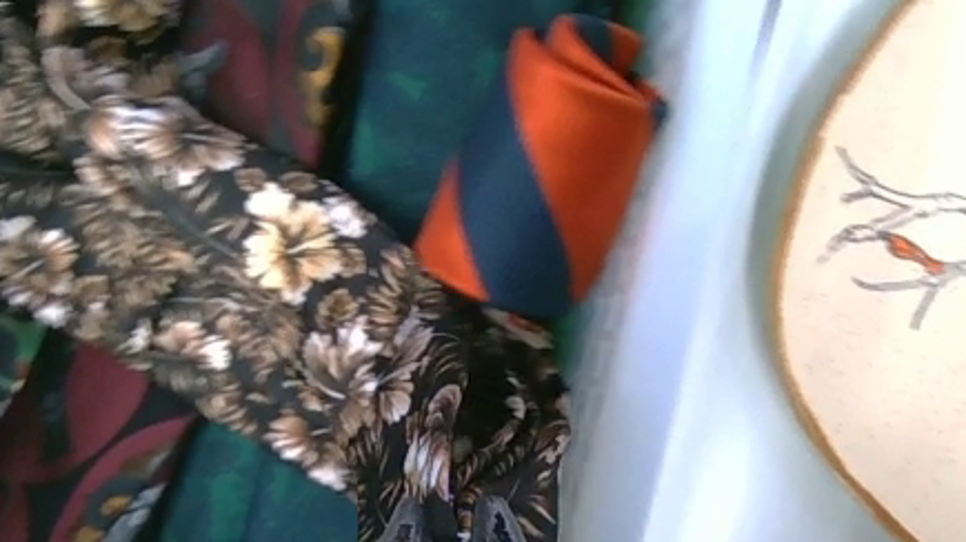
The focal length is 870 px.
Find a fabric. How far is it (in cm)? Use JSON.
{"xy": [534, 192], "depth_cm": 15.7}
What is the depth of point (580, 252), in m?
0.167
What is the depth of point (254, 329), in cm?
21.9
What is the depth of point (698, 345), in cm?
24.8
